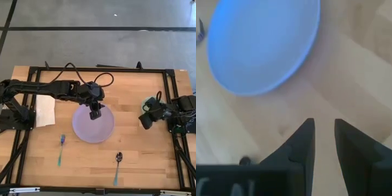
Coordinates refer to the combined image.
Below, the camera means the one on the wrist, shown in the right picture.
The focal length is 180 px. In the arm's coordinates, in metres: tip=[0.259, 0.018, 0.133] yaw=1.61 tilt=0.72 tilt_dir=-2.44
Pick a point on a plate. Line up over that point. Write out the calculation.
Plate: at (263, 43)
Spot straight below the gripper: (374, 130)
Offset right in the image ≈ -0.188 m
Offset up in the image ≈ 0.163 m
Image right, in the arm's axes = (cos(yaw), sin(yaw)) = (cos(1.61), sin(1.61)) = (-0.039, 0.999)
Image up, in the arm's axes = (-sin(yaw), cos(yaw)) = (-0.999, -0.039)
Move = offset right × image right + offset up × image up = -0.188 × (-0.039, 0.999) + 0.163 × (-0.999, -0.039) = (-0.156, -0.194) m
Target = tip + move = (0.259, 0.018) + (-0.156, -0.194) = (0.103, -0.176) m
Length of the move = √((-0.156)² + (-0.194)²) = 0.249 m
Already lined up (within 0.02 m)? 0.249 ≥ 0.02, so no
